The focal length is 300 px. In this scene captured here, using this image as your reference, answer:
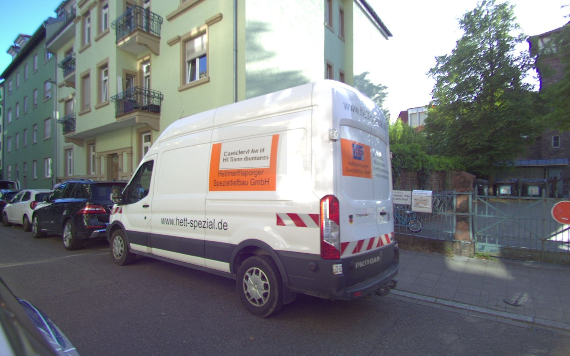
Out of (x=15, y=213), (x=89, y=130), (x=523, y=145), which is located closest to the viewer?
(x=15, y=213)

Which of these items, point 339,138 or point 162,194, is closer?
point 339,138

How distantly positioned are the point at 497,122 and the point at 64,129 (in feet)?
93.3

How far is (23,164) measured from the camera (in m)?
27.4

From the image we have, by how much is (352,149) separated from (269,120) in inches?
41.3

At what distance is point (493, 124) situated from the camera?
63.7 feet

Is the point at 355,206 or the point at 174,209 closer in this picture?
the point at 355,206

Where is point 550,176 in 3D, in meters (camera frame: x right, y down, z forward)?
(20.35, -0.07, 22.30)

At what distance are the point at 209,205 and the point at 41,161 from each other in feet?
88.9

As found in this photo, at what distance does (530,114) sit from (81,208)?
22.6 metres

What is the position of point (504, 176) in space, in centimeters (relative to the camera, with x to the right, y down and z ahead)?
(1829, -7, 2421)

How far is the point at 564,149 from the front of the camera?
26.6m

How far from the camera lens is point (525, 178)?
23.3m

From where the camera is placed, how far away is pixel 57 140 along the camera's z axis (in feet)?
70.2

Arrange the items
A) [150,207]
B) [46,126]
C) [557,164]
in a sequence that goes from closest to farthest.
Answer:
[150,207]
[557,164]
[46,126]

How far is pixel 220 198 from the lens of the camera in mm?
3915

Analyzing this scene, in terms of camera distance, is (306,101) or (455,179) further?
(455,179)

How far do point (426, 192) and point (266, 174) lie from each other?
4.16 metres

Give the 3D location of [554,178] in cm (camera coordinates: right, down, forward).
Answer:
(2051, 11, 2217)

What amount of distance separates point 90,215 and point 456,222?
8.07 meters

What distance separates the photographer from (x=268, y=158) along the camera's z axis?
349 centimetres

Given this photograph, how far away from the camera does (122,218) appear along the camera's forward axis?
5664mm

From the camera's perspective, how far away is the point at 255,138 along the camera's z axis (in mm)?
3669
